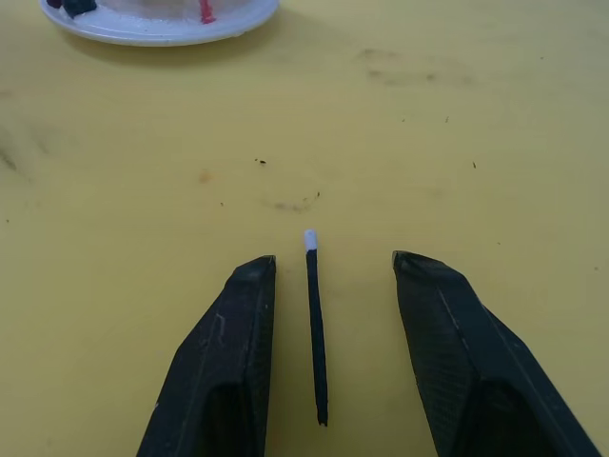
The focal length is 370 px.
- What distance is there between the point at (214, 19) and the dark match @ (316, 324)? In inches, please. Digits only.
= 6.1
- Quick one: depth of the dark match @ (316, 324)? In inches, please. Digits only.
= 3.7
- Depth-wise, the point at (469, 71) or the point at (52, 170): which comes first?
= point at (52, 170)
- Between the point at (272, 170) and the point at (324, 339), how far is it? In inches, please. Digits only.
= 2.5
- Distance of the point at (23, 157) from the lens? In inches, please. Digits only.
= 5.0
